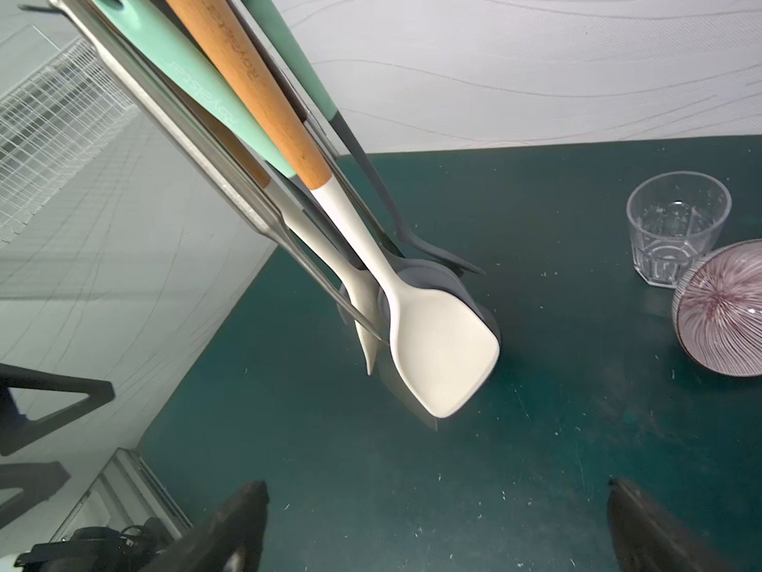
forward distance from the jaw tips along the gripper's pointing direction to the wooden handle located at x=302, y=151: 15.1 centimetres.
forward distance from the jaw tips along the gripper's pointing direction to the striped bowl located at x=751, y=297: 20.9 centimetres.
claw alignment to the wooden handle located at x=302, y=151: Left 7.7 centimetres / up 7.1 centimetres.
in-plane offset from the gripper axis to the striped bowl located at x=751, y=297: Right 27.2 centimetres / down 4.3 centimetres.
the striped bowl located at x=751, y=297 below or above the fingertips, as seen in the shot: Above.
